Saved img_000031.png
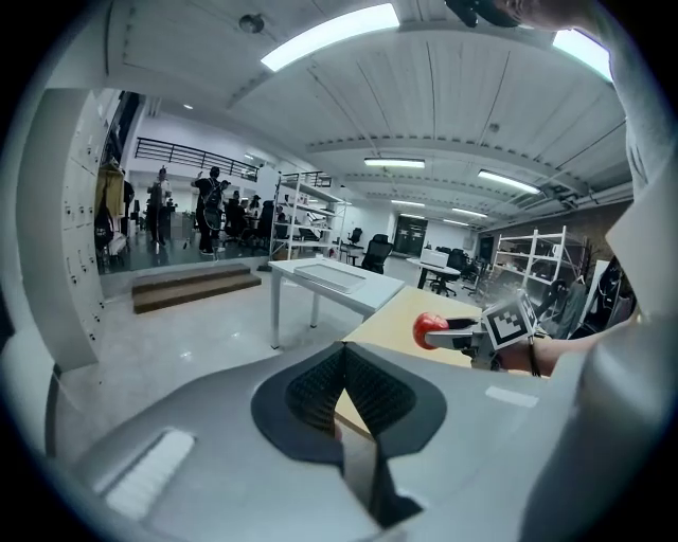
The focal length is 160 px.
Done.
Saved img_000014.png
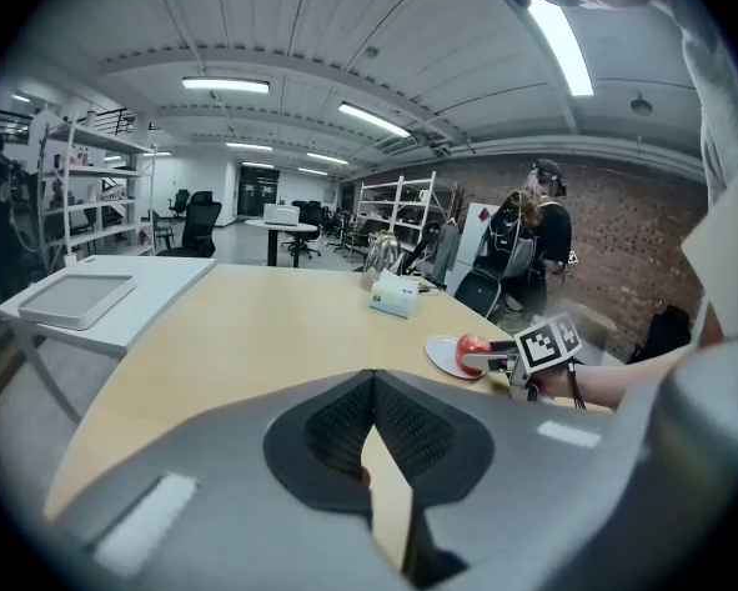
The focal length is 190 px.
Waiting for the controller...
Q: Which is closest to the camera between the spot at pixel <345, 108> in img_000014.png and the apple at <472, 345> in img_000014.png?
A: the apple at <472, 345> in img_000014.png
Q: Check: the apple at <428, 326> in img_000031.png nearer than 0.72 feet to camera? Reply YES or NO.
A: NO
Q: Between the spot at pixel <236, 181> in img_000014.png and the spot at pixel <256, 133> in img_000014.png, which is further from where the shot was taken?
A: the spot at pixel <236, 181> in img_000014.png
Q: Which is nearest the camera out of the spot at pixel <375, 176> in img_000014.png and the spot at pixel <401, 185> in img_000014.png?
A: the spot at pixel <401, 185> in img_000014.png
